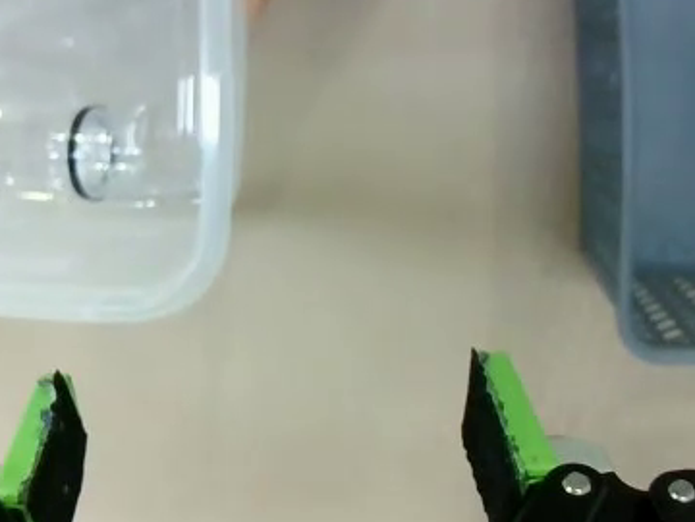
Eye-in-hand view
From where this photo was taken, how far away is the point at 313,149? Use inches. about 16.0 in
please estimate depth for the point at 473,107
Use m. about 0.394 m
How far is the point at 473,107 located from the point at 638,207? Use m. about 0.116 m
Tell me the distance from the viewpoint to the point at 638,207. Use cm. about 39.4 cm
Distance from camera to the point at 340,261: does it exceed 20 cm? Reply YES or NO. YES
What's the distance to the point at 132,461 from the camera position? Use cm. about 46.3 cm
